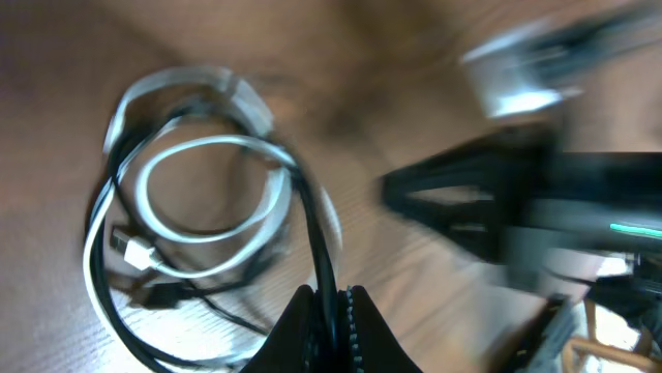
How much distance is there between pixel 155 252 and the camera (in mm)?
215

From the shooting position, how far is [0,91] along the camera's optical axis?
17.5 centimetres

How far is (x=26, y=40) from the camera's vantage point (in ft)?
0.592

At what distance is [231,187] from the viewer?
0.798ft

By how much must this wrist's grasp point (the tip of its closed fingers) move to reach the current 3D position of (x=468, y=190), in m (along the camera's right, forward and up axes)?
(0.078, 0.096, 0.032)

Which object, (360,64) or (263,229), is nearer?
(263,229)

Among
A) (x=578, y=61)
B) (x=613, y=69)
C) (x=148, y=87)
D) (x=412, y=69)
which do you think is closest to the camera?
(x=578, y=61)

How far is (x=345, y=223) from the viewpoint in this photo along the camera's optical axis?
302 mm

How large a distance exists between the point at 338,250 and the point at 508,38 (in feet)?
0.668

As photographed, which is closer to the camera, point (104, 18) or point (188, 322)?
point (104, 18)

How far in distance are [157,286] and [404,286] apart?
0.752 feet

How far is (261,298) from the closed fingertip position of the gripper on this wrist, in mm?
178

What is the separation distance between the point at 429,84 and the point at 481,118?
0.101m

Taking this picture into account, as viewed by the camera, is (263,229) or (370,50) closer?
(263,229)

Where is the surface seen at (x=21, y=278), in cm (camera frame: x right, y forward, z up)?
(-16.8, 17.9, -4.9)

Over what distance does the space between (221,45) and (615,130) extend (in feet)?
2.641

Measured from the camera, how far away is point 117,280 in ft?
0.669

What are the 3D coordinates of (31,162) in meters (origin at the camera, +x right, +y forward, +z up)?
(-0.165, 0.182, 0.013)

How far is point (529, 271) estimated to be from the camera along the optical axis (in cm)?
17.1

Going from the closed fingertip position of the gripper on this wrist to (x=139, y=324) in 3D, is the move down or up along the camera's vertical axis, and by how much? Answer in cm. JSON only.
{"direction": "down", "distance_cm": 5.3}

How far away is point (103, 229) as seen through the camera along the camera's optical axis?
0.200m

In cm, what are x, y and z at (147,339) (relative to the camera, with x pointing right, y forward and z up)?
(-11.9, 21.3, -9.7)

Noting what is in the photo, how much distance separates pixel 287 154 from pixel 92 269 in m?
0.148

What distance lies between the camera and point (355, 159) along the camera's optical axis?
0.308 meters

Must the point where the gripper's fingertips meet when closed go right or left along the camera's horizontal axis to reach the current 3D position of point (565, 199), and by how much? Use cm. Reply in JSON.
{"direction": "right", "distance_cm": 11.3}

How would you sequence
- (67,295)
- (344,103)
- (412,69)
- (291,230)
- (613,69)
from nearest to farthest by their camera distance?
(67,295) → (291,230) → (344,103) → (412,69) → (613,69)

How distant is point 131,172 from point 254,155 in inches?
3.22
